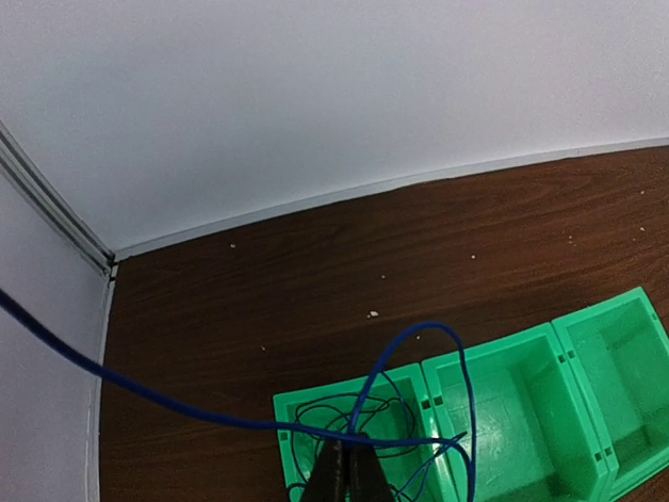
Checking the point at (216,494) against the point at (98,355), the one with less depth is the point at (216,494).
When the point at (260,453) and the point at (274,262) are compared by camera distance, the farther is the point at (274,262).
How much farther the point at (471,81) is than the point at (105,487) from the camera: 0.102m.
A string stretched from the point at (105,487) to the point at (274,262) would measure 0.354m.
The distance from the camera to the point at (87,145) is 0.369m.
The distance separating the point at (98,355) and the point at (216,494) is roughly 0.263m.
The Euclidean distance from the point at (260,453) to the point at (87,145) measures 0.415m.
